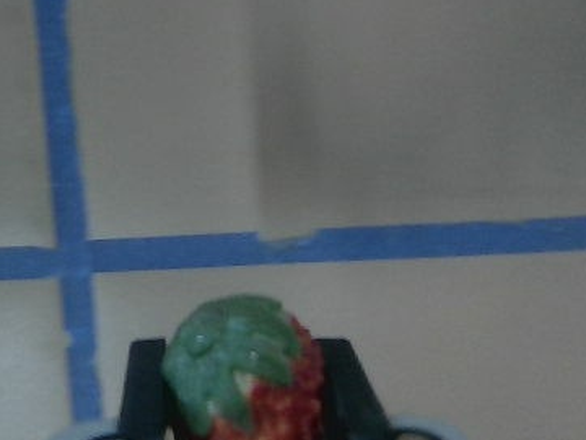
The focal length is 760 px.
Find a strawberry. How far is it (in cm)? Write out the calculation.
Pixel: (243, 374)
Opposite edges: (176, 401), (322, 376)
Size in pixels = √((322 - 176)² + (401 - 376)²) = 148 px
True size ≈ 2.6 cm
Depth = focal length · true size / size in pixels = 760 · 2.6 / 148 = 13.4 cm
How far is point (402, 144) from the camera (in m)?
0.211
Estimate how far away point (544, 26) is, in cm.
20.5
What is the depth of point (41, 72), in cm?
21.5
